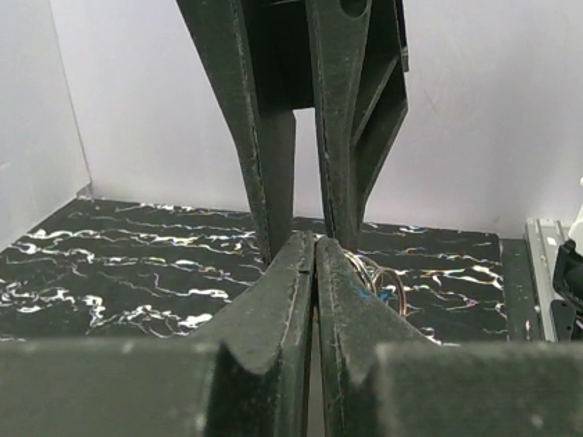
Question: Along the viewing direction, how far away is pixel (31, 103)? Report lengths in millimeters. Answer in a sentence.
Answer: Pixel (31, 103) appears at a camera distance of 839 mm.

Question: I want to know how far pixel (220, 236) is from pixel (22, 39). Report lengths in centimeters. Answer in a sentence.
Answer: The actual distance between pixel (220, 236) and pixel (22, 39) is close to 41.2 cm.

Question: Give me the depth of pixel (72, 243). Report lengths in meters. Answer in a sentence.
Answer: Pixel (72, 243) has a depth from the camera of 0.825 m.

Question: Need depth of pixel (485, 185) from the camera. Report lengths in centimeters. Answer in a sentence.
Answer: Relative to the camera, pixel (485, 185) sits at a depth of 77.8 cm.

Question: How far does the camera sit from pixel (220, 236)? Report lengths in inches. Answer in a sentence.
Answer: The z-distance from the camera to pixel (220, 236) is 32.3 in.

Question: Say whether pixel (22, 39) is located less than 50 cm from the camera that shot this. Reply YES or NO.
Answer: NO

